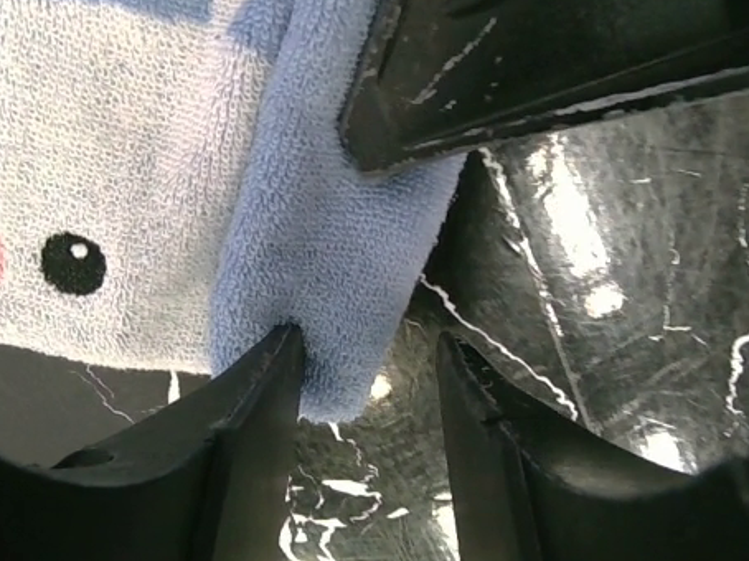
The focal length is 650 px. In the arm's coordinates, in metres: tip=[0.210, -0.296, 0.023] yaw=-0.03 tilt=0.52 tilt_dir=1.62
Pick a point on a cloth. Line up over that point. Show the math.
Cloth: pixel (99, 56)
Spot straight below the gripper: (367, 351)
Gap right in the picture ≈ -0.054 m
Gap up in the picture ≈ 0.064 m
Picture right, in the arm's axes = (cos(yaw), sin(yaw)) = (cos(-0.03), sin(-0.03)) = (1.000, -0.030)
Picture up, in the arm's axes = (-sin(yaw), cos(yaw)) = (0.030, 1.000)
Move = gap right * picture right + gap up * picture up = -0.054 * (1.000, -0.030) + 0.064 * (0.030, 1.000) = (-0.052, 0.066) m
Goal = tip + move = (0.210, -0.296) + (-0.052, 0.066) = (0.158, -0.230) m
Length of the move = sqrt((-0.052)^2 + 0.066^2) = 0.084 m
Lined up to begin with (within 0.02 m)? 0.084 >= 0.02, so no
